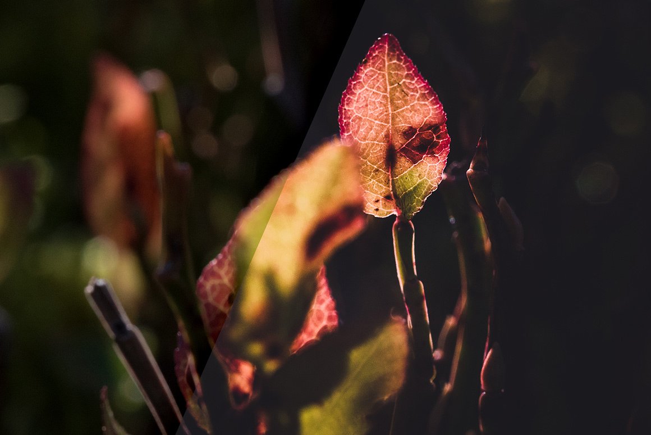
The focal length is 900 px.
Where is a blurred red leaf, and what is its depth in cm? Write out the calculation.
Location: (120, 158)
Edges: (106, 55), (128, 244)
Apparent size = √((128 − 106)² + (244 − 55)²) = 190 px
Physical size ≈ 2.4 cm
Distance from the camera = focal length × physical size / apparent size = 900 × 2.4 / 190 = 11.4 cm
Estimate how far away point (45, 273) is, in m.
0.12
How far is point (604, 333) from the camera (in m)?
0.10
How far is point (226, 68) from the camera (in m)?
0.13
